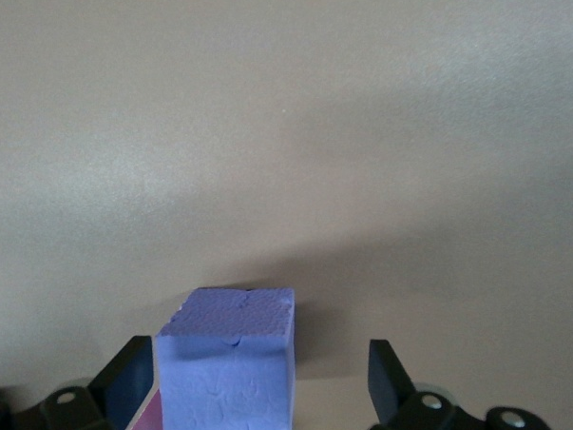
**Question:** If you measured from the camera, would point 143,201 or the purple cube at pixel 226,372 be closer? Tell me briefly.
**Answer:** The purple cube at pixel 226,372.

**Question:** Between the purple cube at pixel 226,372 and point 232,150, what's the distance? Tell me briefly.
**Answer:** Straight line: 11 cm.

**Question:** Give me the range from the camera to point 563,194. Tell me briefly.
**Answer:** I'd say 19 cm.

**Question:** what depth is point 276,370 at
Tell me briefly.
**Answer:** Looks like 16 cm.

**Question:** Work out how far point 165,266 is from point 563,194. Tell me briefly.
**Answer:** My estimate is 22 cm.

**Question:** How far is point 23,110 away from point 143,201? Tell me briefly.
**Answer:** Around 8 cm, point to point.

